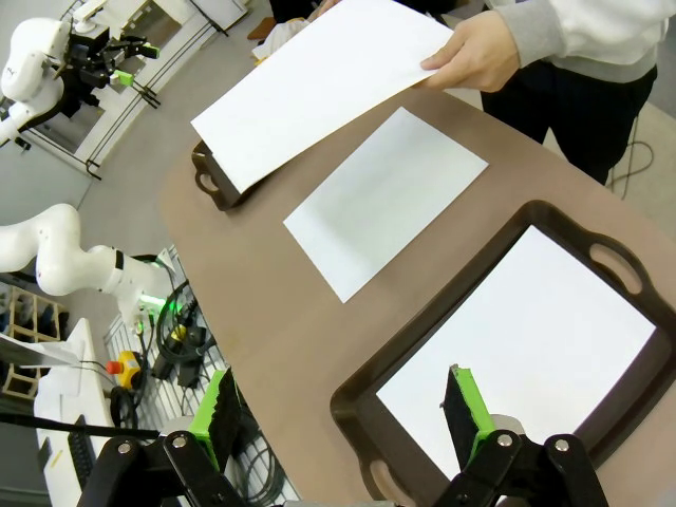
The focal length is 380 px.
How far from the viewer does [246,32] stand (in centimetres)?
323.5

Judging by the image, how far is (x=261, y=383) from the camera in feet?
1.89

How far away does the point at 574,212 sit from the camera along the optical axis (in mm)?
430

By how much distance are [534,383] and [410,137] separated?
1.388 feet

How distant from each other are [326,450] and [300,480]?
0.06 meters

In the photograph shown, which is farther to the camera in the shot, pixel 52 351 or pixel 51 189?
pixel 51 189

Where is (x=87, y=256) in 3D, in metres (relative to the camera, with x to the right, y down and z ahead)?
(-0.593, -0.019, 0.760)

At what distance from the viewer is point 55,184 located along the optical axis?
3.53 metres

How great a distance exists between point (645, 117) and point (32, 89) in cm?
209.9

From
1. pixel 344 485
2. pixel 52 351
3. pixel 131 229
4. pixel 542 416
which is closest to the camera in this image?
pixel 542 416

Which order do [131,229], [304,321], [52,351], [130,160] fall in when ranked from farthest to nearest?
[130,160]
[131,229]
[52,351]
[304,321]

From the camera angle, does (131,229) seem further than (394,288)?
Yes

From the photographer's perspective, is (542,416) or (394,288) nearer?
(542,416)

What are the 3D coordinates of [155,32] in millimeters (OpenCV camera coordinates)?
(-1986, -2512, 3241)

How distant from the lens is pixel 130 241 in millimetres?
2769

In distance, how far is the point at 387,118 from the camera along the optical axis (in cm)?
64.2

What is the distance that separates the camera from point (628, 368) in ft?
1.08

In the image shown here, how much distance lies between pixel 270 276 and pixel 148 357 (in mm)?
540

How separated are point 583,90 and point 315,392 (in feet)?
2.22

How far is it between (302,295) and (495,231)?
1.000ft

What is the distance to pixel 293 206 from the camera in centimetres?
67.5

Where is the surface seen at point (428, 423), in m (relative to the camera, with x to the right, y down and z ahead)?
(0.108, 0.193, 0.429)

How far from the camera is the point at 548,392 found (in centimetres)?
37.1
